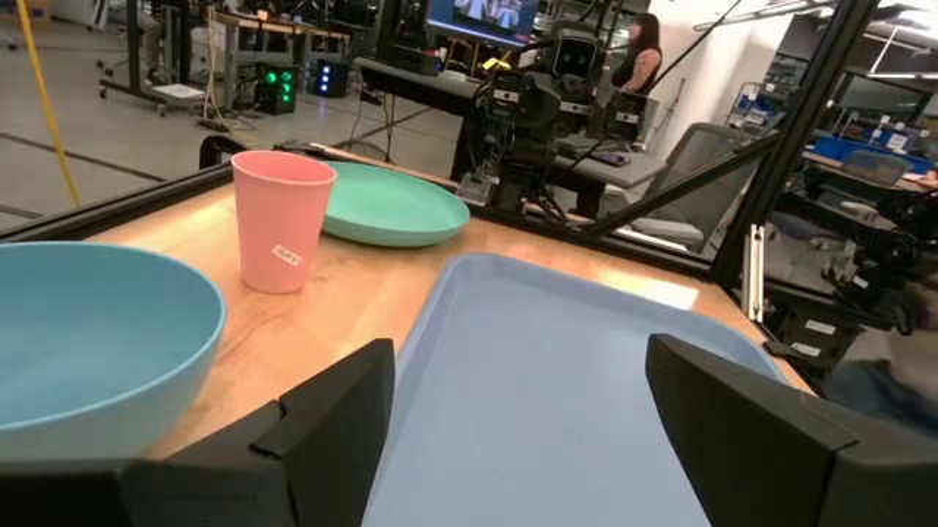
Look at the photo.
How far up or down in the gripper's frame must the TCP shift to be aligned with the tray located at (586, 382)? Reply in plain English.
The up/down move of the end effector in its own frame that lines it up with the tray located at (586, 382) is 182 mm down.
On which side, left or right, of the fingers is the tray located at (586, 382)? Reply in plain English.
To center on the tray located at (586, 382), the arm must translate right.
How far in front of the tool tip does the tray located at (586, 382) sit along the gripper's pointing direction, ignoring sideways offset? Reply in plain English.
The tray located at (586, 382) lies ahead of the gripper tips, along the gripper axis, by 262 mm.
